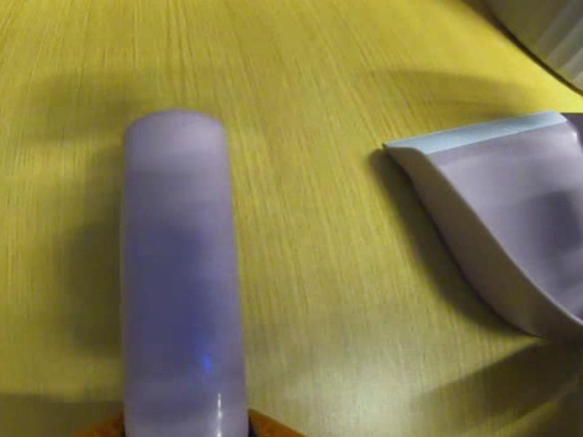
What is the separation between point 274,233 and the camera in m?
0.182

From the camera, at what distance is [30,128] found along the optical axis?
0.585 feet

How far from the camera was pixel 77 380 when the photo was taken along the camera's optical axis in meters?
0.136

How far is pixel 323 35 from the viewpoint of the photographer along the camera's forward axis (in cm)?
24.8

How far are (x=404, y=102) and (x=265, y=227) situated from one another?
0.436 feet

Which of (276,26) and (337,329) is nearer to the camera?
(337,329)

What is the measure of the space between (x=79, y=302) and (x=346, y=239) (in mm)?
128

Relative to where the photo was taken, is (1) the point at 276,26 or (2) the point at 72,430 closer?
(2) the point at 72,430

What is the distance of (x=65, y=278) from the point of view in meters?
0.153

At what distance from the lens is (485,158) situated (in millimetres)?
231

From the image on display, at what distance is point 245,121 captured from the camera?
0.204 m

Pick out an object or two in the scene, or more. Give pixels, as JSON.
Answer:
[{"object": "broom", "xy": [183, 283]}]

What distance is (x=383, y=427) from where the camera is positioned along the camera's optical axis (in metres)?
0.158

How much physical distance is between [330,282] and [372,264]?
0.024 meters

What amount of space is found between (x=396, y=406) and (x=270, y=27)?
0.264 meters

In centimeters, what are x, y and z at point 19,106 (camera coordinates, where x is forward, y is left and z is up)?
(18.3, 15.4, 8.0)

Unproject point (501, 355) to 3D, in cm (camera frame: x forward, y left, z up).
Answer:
(18.5, -12.2, -8.0)

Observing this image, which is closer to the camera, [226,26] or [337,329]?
[337,329]
